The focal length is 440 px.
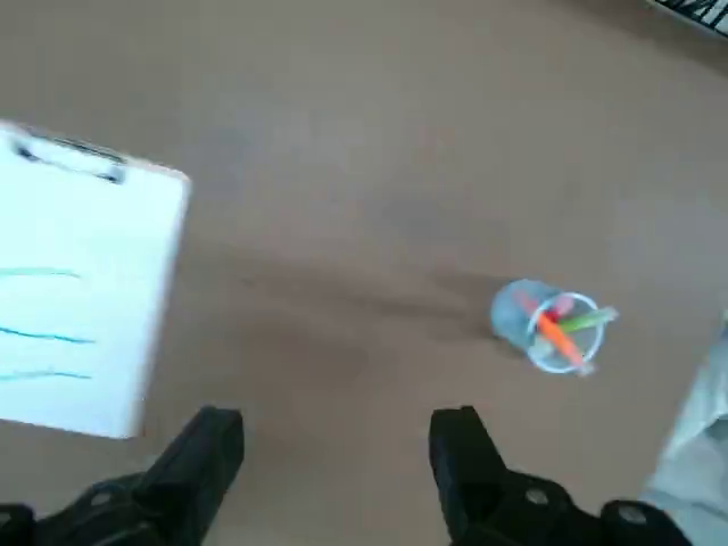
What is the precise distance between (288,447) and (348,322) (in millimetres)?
175

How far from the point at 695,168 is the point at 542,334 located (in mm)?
329

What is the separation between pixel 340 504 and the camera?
1.874ft

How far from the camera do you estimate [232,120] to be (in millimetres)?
460

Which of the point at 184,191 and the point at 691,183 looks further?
the point at 691,183

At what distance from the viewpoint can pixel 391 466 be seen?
1.879ft

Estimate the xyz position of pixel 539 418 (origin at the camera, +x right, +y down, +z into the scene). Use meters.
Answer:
(0.234, 0.191, 0.596)

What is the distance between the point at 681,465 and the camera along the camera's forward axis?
0.80 metres

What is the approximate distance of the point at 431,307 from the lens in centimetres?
53.8

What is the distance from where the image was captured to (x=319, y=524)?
572mm

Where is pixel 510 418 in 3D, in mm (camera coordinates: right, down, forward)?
(191, 188, 588)

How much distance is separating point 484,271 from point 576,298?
0.11 m

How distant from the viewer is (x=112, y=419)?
0.50 metres

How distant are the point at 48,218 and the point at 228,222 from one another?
0.580 feet

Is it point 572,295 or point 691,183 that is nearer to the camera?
point 572,295

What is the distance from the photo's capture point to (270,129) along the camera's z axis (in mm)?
468

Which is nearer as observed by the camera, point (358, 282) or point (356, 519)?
point (358, 282)
